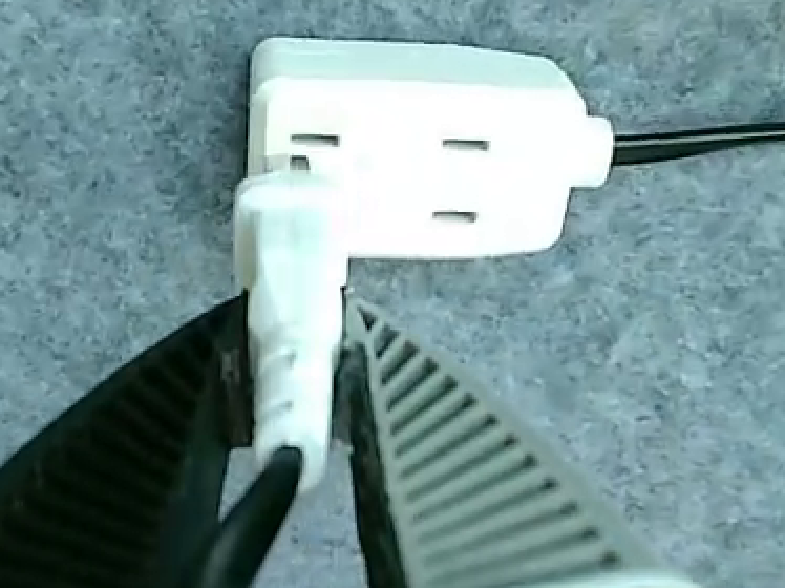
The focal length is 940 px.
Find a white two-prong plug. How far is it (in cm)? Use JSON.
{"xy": [290, 288], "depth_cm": 12.0}
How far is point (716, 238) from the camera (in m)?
0.170
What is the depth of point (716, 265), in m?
0.172
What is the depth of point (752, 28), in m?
0.156
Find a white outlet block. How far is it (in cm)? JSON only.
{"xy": [439, 143], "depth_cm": 13.7}
